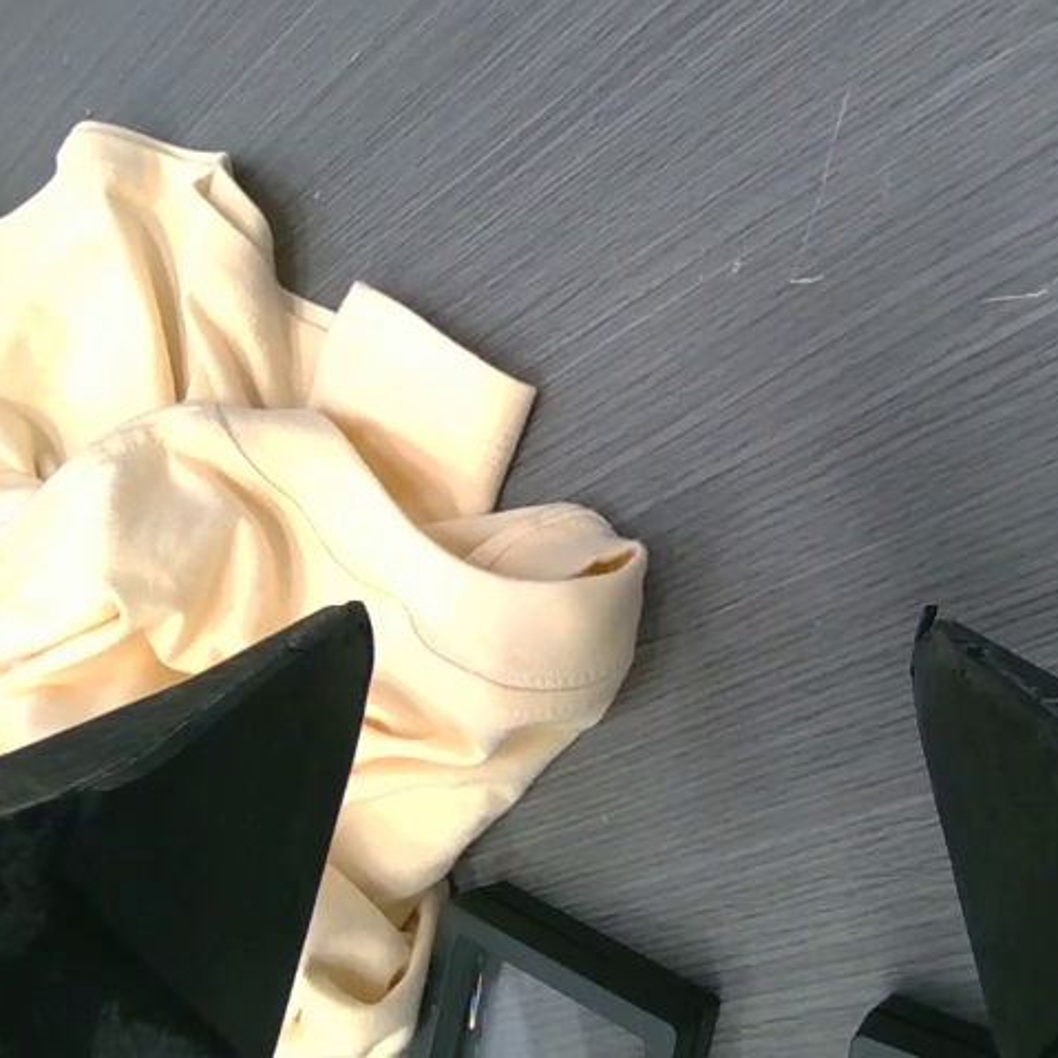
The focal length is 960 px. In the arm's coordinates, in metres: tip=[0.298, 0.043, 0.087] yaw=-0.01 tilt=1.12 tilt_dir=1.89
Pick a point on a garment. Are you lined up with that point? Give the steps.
Garment: pixel (224, 451)
Spot straight below the gripper: (827, 646)
Offset right in the image: about -0.164 m
Offset up in the image: about 0.055 m
Image right, in the arm's axes = (cos(yaw), sin(yaw)) = (cos(-0.01), sin(-0.01)) = (1.000, -0.010)
Image up, in the arm's axes = (-sin(yaw), cos(yaw)) = (0.010, 1.000)
Move = offset right * image right + offset up * image up = -0.164 * (1.000, -0.010) + 0.055 * (0.010, 1.000) = (-0.163, 0.057) m
New position = tip + move = (0.298, 0.043) + (-0.163, 0.057) = (0.135, 0.100) m
Length of the move = sqrt((-0.163)^2 + 0.057^2) = 0.173 m
Lined up (within 0.02 m)? 0.173 >= 0.02, so no
